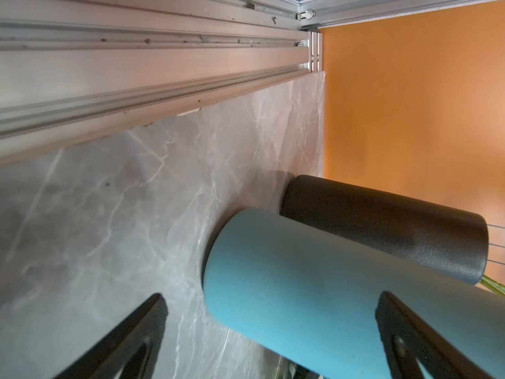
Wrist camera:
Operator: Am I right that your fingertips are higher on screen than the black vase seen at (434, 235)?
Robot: no
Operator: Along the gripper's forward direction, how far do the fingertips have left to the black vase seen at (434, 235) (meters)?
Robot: 0.112
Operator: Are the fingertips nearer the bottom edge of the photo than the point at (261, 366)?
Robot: no
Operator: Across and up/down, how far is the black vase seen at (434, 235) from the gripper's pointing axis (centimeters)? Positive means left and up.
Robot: (-16.3, -5.8)
